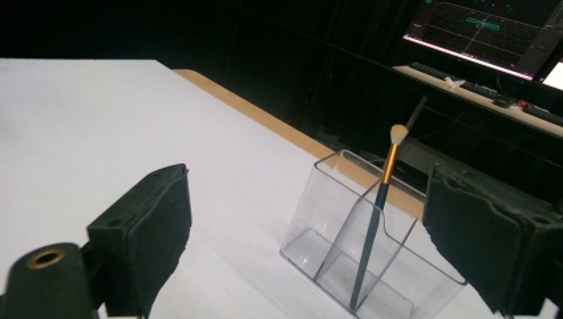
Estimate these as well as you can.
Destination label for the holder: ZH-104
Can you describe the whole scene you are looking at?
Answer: A clear plastic holder with compartments stands on a white table, with a brush leaning inside it. Dark gripper fingers show at the left and right of the view. The background is mostly dark, with a computer screen on a desk at the upper right.
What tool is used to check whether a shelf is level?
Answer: A spirit level
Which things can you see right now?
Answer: I can see a brush, a clear divided holder, a table, dark gripper fingers and a computer screen.
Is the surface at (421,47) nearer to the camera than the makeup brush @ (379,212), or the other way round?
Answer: makeup brush @ (379,212)
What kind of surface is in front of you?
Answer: A white tabletop
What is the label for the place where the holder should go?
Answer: The holder should go to the place labelled ZH-104.
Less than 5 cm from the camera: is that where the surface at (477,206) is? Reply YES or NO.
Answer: NO
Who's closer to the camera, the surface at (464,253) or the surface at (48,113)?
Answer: surface at (464,253)
